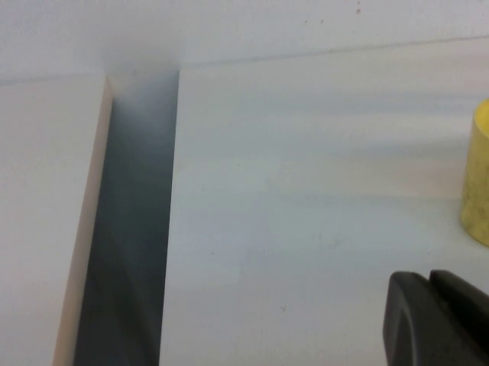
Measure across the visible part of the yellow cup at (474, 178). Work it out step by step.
True size ≈ 8.9 cm
Edge pixels: (474, 113), (474, 238)
Size in pixels = 238 − 113 = 125 px
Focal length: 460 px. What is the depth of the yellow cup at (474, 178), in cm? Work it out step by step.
Depth = focal length × true size / size in pixels = 460 × 8.9 / 125 = 32.8 cm
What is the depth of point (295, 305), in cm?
30.5
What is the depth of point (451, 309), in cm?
9.1
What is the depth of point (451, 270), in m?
0.316
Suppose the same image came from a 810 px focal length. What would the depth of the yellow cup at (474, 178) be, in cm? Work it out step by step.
Depth = focal length × true size / size in pixels = 810 × 8.9 / 125 = 57.7 cm
